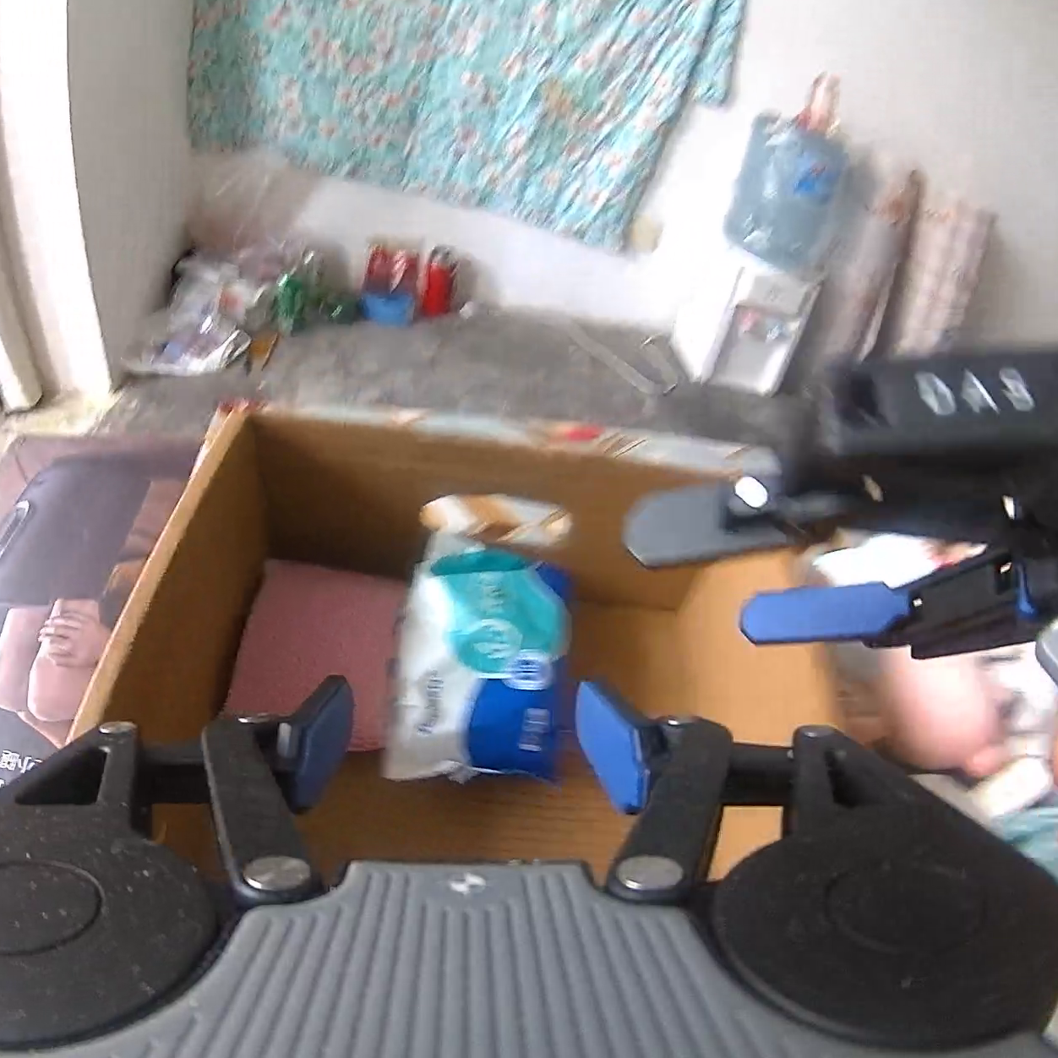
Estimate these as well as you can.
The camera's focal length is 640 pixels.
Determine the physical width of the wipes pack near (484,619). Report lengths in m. 0.081 m
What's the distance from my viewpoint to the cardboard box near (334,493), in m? 0.357 m
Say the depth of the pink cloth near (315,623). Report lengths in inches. 12.8 in
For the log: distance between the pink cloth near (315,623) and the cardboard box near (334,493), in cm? 7.7 cm
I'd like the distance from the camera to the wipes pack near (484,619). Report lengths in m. 0.319 m
